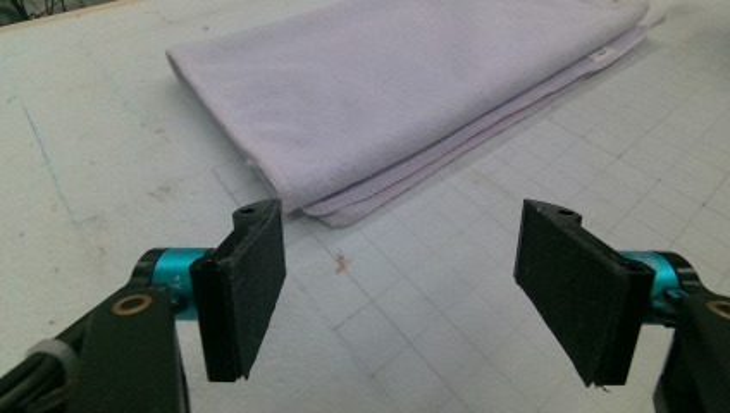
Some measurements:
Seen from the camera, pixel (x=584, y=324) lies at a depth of 0.076 m.
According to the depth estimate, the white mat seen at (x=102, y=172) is 0.209 m from the camera.
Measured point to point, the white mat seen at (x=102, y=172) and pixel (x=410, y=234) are 0.175 m apart.
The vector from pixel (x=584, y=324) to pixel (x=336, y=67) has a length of 0.233 m.
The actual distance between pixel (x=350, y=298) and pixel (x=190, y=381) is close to 0.069 m.
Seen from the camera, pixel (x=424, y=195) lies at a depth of 0.203 m.
